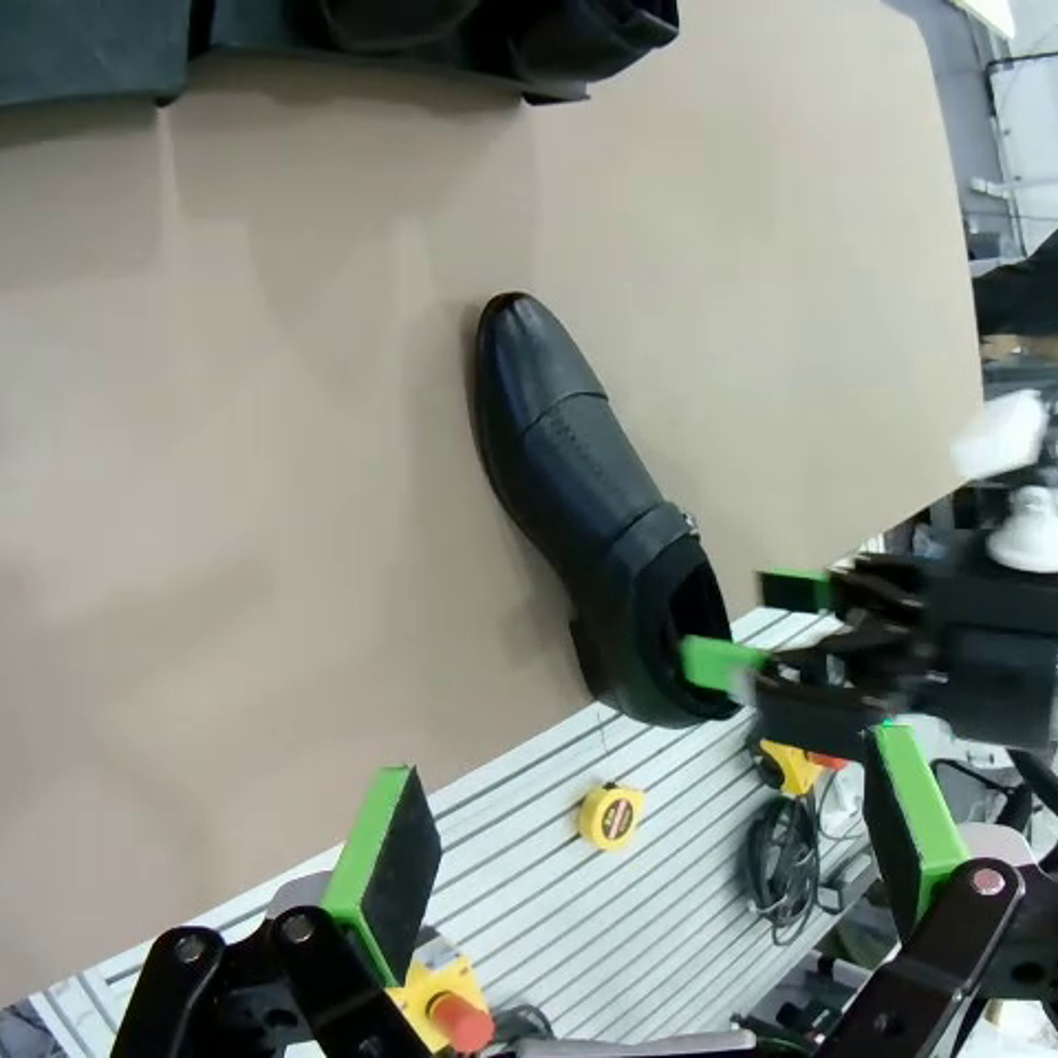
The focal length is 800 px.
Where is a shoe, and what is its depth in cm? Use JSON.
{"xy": [571, 483], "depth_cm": 42.1}
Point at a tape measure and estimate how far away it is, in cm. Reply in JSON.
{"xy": [611, 814], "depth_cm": 69.9}
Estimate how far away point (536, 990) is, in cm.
67.2
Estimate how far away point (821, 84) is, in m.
0.66
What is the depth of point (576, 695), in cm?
50.6
